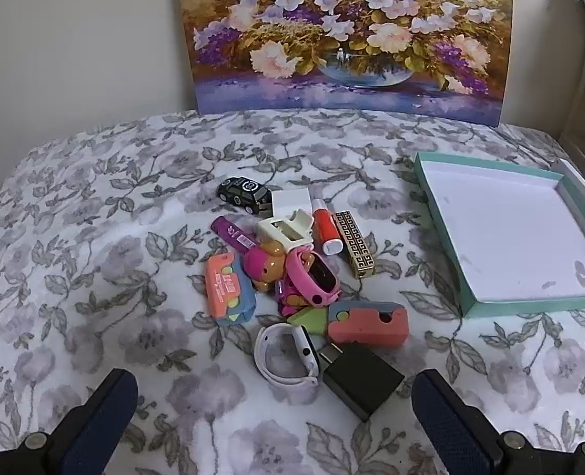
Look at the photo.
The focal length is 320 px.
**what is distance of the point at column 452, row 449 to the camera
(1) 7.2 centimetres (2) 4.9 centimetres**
(1) 7.2 centimetres

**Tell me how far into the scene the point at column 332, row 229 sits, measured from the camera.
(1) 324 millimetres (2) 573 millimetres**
(1) 324 millimetres

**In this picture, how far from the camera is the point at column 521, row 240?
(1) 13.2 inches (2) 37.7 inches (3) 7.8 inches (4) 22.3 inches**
(1) 13.2 inches

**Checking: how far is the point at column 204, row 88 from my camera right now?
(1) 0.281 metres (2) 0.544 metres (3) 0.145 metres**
(2) 0.544 metres

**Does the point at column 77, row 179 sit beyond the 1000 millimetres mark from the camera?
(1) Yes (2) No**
(2) No

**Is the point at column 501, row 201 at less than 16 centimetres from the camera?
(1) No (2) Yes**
(1) No

